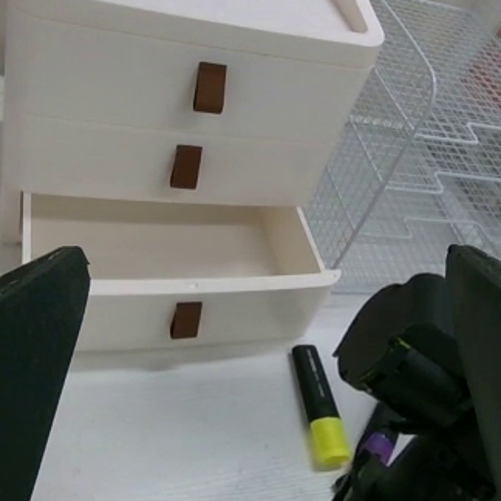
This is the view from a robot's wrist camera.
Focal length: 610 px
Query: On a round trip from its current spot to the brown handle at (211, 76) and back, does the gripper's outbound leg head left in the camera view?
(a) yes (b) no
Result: a
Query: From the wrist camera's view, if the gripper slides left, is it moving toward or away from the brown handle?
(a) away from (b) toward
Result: b
